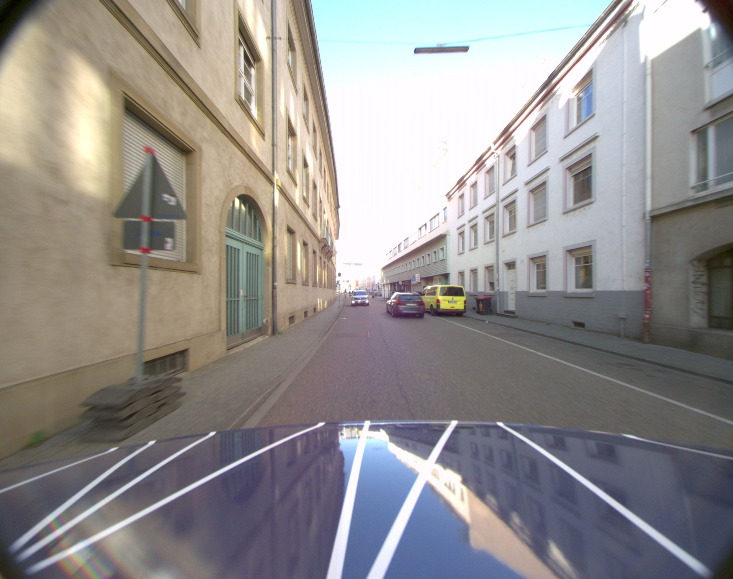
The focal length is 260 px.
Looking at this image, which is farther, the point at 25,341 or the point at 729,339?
the point at 729,339

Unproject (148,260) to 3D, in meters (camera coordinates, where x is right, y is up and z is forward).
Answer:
(-2.38, 0.35, 2.79)

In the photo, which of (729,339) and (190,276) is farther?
(729,339)

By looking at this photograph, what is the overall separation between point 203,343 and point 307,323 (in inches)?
297

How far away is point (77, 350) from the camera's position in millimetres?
2813

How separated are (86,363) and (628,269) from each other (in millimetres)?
11674

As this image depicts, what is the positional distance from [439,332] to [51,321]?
9825 mm

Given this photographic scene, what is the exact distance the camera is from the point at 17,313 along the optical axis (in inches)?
91.9

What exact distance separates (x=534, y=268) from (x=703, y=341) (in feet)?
21.3

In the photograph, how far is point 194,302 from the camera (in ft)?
15.4

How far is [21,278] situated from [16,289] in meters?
0.11

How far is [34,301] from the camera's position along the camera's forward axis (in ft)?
8.06

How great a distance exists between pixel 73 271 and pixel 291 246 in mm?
8366

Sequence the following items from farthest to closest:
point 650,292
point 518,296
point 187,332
point 518,296, point 650,292, point 187,332

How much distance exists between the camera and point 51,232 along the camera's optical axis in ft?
8.45

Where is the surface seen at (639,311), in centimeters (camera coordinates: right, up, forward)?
(751, -53, 711)

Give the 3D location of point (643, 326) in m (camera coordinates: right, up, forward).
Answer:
(7.35, -0.91, 6.87)

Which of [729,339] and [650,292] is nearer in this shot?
[729,339]

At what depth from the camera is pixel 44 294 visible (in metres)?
2.53

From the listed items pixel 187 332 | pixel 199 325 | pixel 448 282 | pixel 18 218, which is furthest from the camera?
pixel 448 282

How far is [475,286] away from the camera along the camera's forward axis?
1807 centimetres

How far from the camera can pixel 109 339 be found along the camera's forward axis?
124 inches

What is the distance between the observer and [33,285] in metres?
2.45
